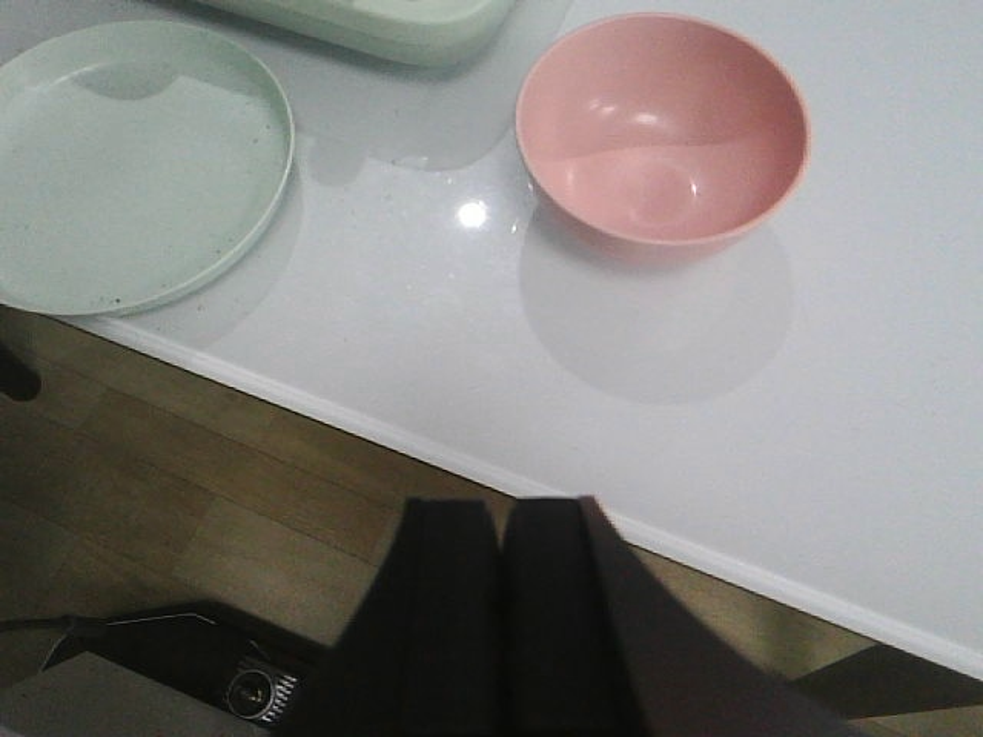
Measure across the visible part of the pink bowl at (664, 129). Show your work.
Real size ~ 13.7 cm
Edges: (516, 129), (807, 129)
Apparent size = 807 - 516 = 291 px
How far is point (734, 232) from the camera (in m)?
0.321
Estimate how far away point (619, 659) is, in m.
0.074
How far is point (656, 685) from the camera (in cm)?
6.9
